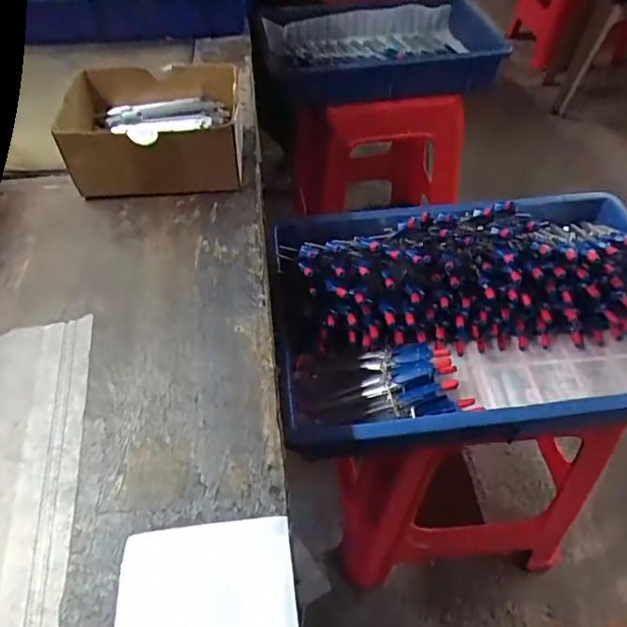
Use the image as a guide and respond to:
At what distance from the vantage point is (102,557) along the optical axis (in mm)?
301

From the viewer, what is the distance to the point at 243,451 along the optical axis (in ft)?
1.117

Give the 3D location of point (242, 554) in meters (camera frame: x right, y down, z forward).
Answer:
(-0.040, 0.136, 0.296)

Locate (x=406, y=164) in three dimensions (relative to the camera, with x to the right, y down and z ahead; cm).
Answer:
(21.6, -34.6, 121.5)

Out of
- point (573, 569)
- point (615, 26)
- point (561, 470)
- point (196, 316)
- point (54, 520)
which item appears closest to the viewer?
point (54, 520)

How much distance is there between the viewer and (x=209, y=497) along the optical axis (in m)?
0.322

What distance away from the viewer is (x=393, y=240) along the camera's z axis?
0.533 meters

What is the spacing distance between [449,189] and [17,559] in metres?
1.278

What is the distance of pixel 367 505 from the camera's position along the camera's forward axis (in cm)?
76.7

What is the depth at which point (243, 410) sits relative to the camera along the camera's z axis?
0.359 meters

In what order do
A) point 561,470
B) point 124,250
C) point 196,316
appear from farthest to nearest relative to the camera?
point 561,470
point 124,250
point 196,316

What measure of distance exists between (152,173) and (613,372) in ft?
1.680

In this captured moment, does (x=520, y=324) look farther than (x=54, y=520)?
Yes

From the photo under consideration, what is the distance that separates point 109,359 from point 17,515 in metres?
0.115

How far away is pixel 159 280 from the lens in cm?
43.7

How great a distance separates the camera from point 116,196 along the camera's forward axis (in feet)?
1.631

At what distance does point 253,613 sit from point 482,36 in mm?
1045

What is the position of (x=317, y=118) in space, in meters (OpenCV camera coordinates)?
(0.009, -0.425, 1.141)

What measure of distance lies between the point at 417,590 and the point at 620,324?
56.7 cm

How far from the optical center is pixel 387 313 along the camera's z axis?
0.523 meters

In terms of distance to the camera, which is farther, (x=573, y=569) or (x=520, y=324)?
(x=573, y=569)

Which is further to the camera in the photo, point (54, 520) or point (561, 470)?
point (561, 470)

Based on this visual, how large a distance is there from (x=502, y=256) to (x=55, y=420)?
16.38 inches
